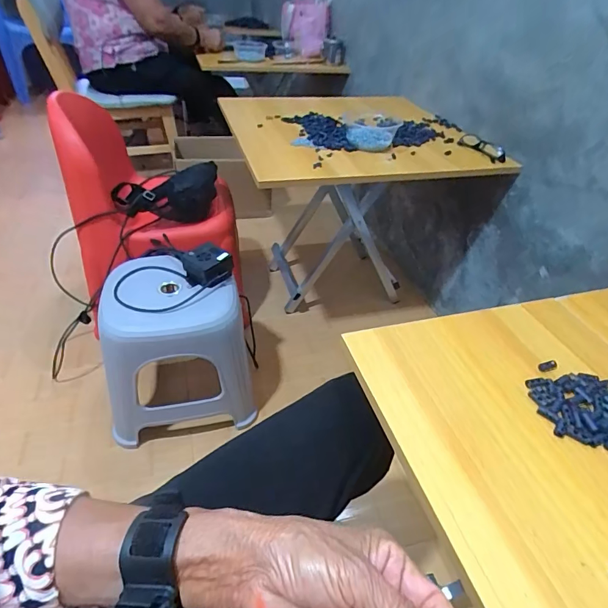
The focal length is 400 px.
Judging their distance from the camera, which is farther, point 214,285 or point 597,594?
point 214,285

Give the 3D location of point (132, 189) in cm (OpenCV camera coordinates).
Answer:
(-44.9, -29.9, 105.4)

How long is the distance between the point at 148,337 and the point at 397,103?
101.9 cm

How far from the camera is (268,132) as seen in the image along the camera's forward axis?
3.356 feet

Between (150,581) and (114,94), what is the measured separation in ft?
5.75

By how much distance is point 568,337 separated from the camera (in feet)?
1.54

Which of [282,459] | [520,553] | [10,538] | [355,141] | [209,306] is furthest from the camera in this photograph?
[355,141]

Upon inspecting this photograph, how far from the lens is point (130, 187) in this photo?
1041 mm

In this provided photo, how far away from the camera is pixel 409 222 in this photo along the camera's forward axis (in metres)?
1.44

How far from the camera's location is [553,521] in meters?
0.31

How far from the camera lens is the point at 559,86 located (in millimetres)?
889

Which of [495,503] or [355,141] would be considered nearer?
[495,503]

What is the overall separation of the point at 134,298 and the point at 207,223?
302mm

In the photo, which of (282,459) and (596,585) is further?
(282,459)

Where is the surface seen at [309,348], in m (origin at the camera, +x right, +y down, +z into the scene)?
(0.014, 0.122, 1.116)

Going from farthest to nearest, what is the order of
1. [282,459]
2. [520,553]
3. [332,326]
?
[332,326] > [282,459] > [520,553]

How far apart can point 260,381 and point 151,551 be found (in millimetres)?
784

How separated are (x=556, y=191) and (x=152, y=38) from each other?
1513 millimetres

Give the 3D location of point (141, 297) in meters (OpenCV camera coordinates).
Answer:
(-0.314, -0.012, 0.779)

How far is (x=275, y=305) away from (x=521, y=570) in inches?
39.89

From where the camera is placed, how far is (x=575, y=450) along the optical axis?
0.35 m

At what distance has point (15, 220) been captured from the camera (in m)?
1.40

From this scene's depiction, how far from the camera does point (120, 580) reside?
9.81 inches
